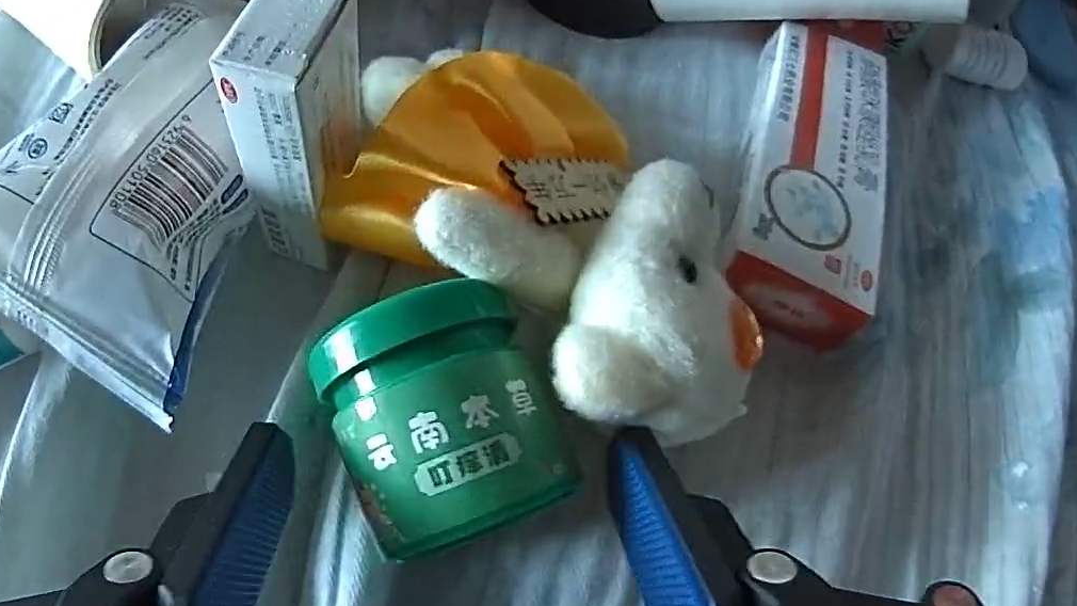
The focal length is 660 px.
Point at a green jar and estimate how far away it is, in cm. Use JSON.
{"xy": [450, 418], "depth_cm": 10.5}
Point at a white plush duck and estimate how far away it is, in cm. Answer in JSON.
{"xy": [652, 300], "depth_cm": 10.9}
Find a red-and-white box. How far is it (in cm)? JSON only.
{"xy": [817, 175], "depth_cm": 15.1}
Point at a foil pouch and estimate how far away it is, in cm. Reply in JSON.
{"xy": [92, 219], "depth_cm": 11.6}
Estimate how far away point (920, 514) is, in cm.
13.0
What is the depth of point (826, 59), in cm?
17.3
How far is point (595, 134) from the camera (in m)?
0.149
